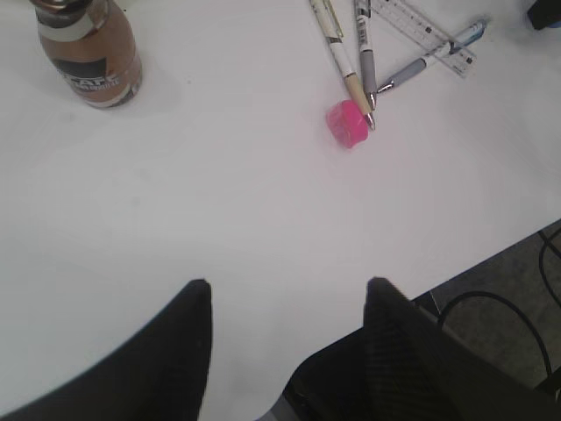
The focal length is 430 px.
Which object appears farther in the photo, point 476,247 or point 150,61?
point 476,247

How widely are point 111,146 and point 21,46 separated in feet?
0.34

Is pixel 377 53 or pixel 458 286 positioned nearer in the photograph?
pixel 377 53

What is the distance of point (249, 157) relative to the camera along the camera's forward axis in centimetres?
37.5

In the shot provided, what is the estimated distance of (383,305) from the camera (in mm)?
101

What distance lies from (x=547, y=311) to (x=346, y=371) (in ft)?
3.88

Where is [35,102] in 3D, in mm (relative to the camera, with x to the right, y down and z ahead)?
(-196, -74, 345)

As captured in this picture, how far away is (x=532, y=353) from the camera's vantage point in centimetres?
136.6

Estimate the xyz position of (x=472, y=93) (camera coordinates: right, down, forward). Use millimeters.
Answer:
(187, -101, 425)

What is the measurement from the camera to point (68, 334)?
0.33m

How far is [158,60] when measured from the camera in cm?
36.8

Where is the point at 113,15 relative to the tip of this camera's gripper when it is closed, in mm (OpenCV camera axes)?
(-105, -142, 145)

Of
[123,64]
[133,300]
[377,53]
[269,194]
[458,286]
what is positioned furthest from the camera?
[458,286]

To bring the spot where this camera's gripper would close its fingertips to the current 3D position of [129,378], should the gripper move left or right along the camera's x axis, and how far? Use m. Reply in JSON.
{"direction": "left", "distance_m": 0.028}

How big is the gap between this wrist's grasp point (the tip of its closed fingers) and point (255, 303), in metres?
0.25

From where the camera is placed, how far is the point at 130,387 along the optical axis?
70 millimetres

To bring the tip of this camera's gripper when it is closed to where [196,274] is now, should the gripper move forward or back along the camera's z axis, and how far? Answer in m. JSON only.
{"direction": "forward", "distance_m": 0.236}

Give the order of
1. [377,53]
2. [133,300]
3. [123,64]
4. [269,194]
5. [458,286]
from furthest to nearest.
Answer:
[458,286], [377,53], [269,194], [133,300], [123,64]

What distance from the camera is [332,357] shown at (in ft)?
1.53

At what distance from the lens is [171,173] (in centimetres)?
36.1

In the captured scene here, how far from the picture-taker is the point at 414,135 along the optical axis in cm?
40.9

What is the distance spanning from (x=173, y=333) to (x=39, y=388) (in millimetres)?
308

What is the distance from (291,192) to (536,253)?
4.343ft

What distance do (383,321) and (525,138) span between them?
1.331ft

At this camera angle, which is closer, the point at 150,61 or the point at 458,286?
the point at 150,61

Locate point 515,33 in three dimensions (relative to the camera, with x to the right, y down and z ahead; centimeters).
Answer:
(23.8, -16.5, 44.2)

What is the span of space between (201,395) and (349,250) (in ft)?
0.95
